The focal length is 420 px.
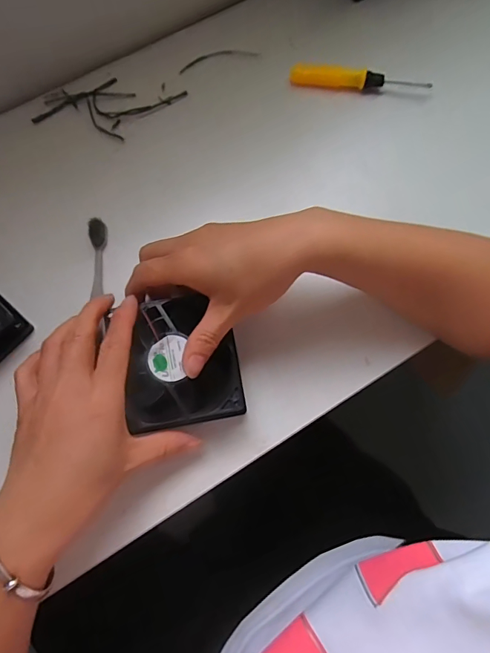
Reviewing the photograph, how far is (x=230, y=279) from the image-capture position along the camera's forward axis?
0.28 meters

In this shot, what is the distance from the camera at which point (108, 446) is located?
268 mm

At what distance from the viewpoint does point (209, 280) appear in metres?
0.29

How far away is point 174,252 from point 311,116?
0.23 metres

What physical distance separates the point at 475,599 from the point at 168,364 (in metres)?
0.23

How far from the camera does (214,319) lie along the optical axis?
29.5 centimetres

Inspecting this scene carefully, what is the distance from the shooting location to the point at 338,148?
453mm

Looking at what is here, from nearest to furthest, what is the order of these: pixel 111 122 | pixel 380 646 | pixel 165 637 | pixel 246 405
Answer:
pixel 380 646 → pixel 246 405 → pixel 111 122 → pixel 165 637

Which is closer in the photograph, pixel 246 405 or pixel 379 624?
pixel 379 624

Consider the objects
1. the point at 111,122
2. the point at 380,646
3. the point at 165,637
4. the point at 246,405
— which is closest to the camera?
the point at 380,646

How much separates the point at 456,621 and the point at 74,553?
23.7 cm

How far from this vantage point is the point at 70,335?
28.9 centimetres

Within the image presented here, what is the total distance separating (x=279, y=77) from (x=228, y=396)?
0.32 m

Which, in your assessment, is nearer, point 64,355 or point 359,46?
point 64,355

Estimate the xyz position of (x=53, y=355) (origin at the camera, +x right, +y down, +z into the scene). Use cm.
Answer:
(-12.9, 1.9, 28.4)

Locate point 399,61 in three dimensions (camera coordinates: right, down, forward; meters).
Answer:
(0.151, -0.259, 0.412)

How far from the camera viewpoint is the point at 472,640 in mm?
210

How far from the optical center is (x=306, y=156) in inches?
17.66

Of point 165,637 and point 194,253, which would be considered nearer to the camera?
point 194,253

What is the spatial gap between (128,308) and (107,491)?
4.92 inches

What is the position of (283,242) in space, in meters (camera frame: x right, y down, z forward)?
(0.024, -0.053, 0.265)

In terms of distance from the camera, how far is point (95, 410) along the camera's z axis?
26.7 cm

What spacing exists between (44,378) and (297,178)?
324 mm
